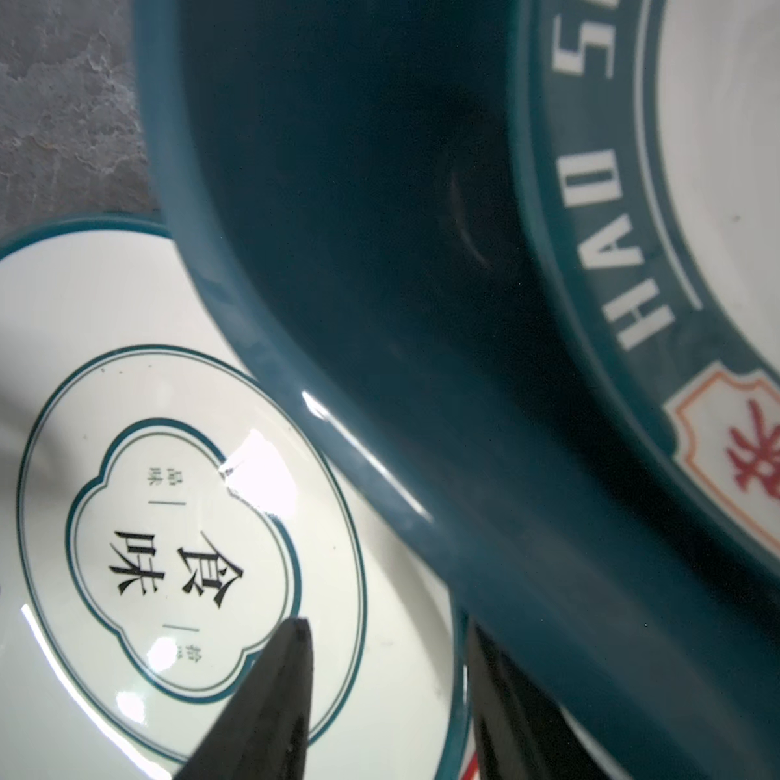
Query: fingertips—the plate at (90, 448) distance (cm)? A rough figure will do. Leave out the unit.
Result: 11
